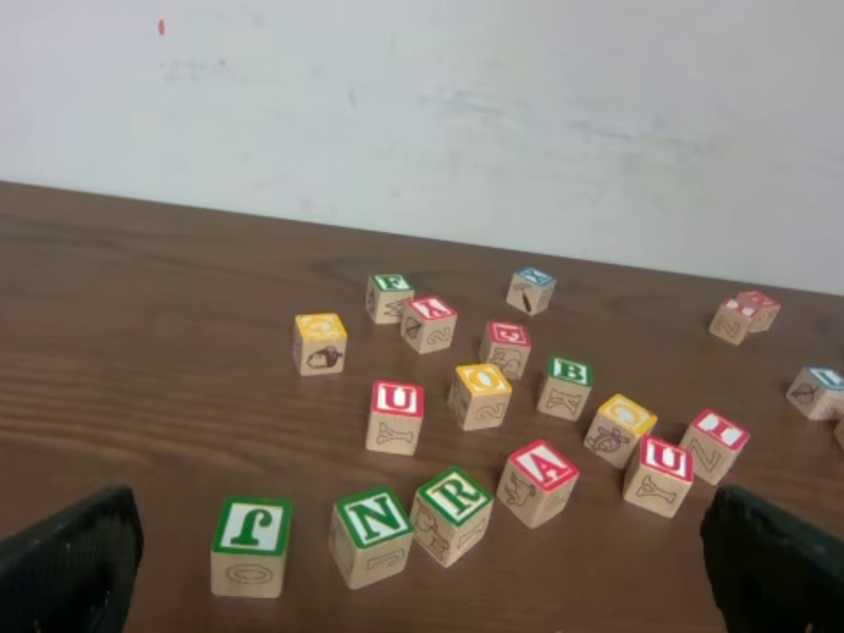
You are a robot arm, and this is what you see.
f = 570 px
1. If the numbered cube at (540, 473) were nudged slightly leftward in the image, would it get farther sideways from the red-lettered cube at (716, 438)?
yes
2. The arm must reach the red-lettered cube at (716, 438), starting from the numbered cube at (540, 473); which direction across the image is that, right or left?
right
